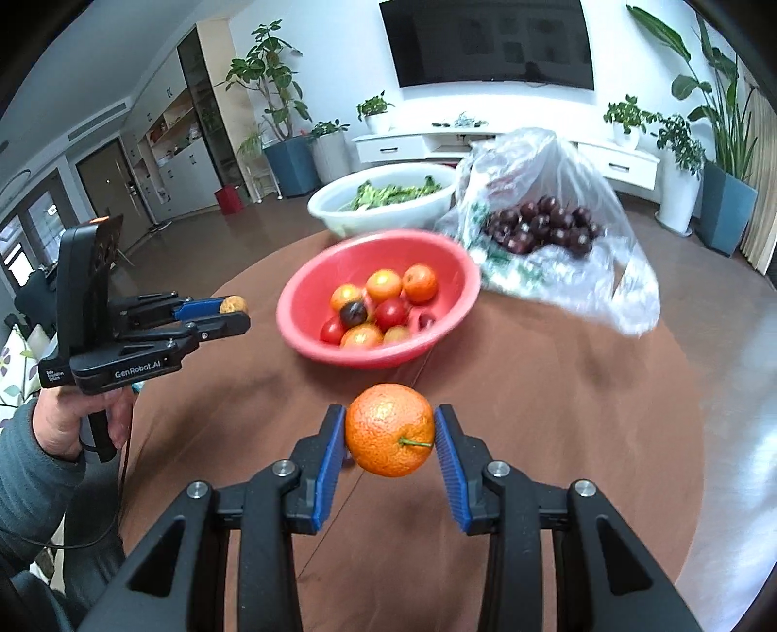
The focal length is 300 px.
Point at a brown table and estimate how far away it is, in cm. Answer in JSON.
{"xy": [534, 413], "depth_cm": 21.1}
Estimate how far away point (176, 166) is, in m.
2.734
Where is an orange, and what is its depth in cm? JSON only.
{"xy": [390, 430], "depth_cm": 10.6}
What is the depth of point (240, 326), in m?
0.212
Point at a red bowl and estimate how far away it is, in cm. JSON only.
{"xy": [301, 296], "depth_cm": 30.1}
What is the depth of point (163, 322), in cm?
20.4
